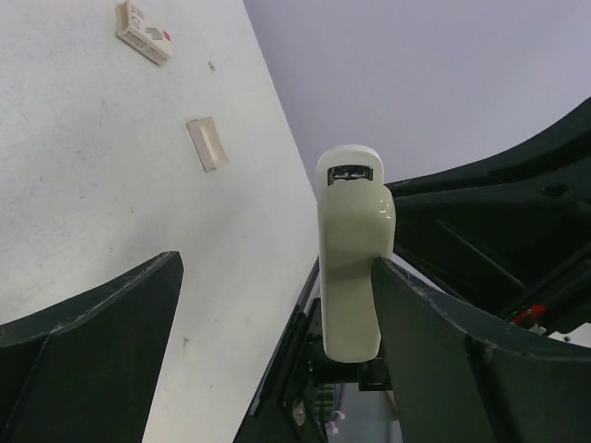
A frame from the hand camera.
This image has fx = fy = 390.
the box located at (145, 33) distance to camera	33.2 centimetres
distant one of the beige cover located at (350, 265), the point at (92, 137)	the point at (92, 137)
sensor-to-point at (214, 436) distance	32.9 centimetres
the point at (338, 397) distance from viewpoint	58.0 centimetres
the point at (405, 3) camera distance	57.4 centimetres
sensor-to-point at (124, 117) distance	31.2 centimetres
the point at (526, 7) depth from viewpoint	54.1 centimetres
